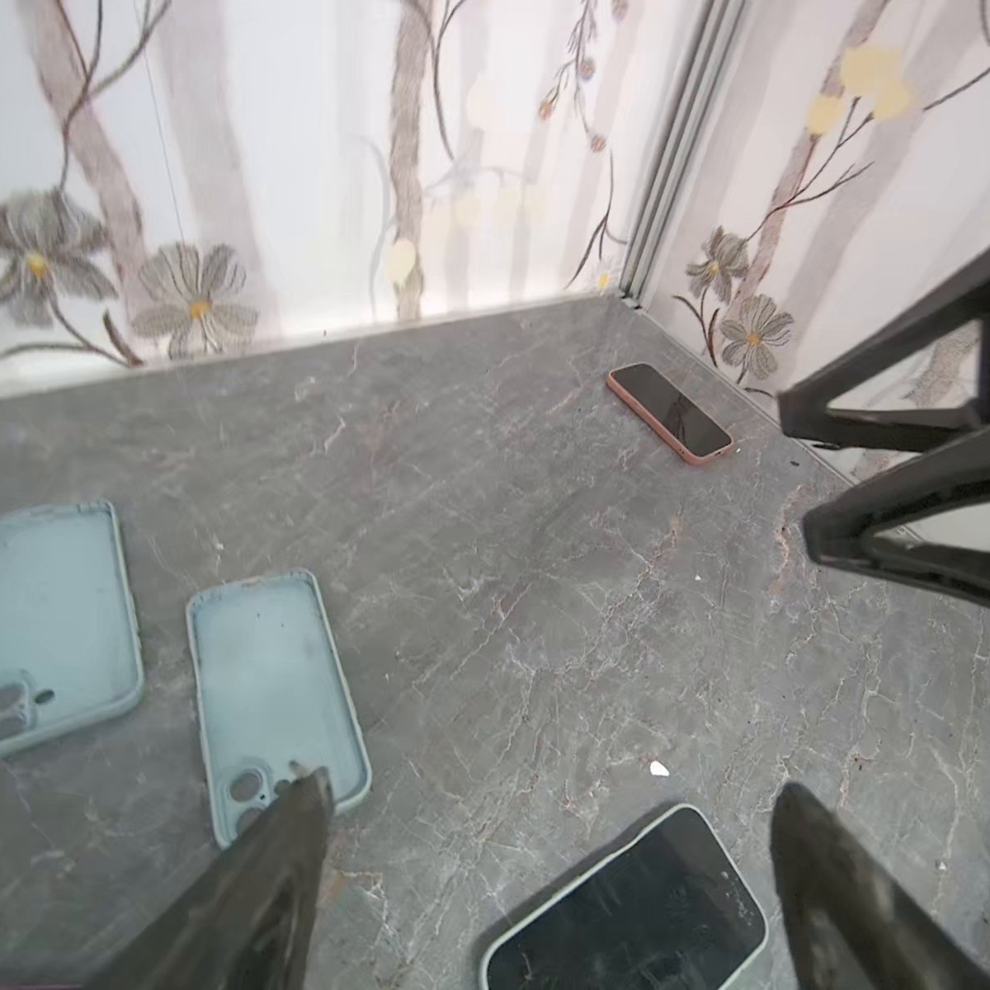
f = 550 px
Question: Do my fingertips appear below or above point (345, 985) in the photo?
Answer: Above

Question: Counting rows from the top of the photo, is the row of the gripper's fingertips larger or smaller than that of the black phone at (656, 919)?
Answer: Smaller

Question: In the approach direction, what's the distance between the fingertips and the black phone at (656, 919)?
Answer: 4.1 inches

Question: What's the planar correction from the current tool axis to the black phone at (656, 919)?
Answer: 2.3 inches right, 9.2 inches down

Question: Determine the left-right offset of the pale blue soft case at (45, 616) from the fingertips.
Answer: 11.3 inches left

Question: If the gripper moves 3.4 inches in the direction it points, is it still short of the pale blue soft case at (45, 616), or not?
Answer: Yep

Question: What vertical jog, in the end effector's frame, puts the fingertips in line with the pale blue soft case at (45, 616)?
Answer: 4.6 inches down

